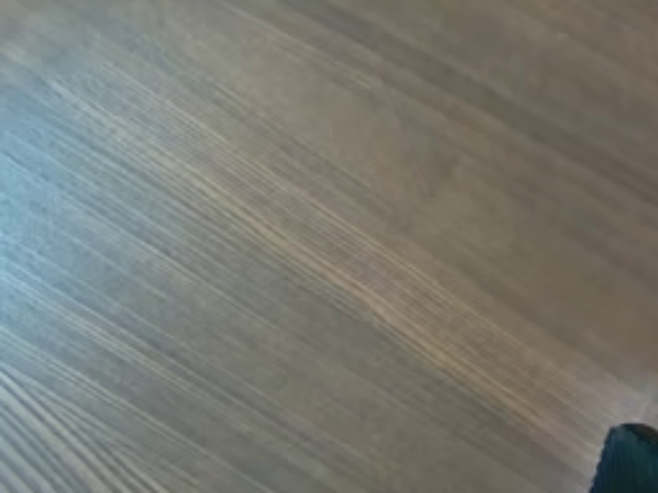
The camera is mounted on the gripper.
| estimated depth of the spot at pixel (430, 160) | 44.9 centimeters |
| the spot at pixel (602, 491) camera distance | 10.3 centimeters |
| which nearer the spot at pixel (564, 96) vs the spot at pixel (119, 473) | the spot at pixel (119, 473) |
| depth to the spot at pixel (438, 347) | 42.8 centimeters |
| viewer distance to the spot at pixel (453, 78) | 46.3 centimeters |
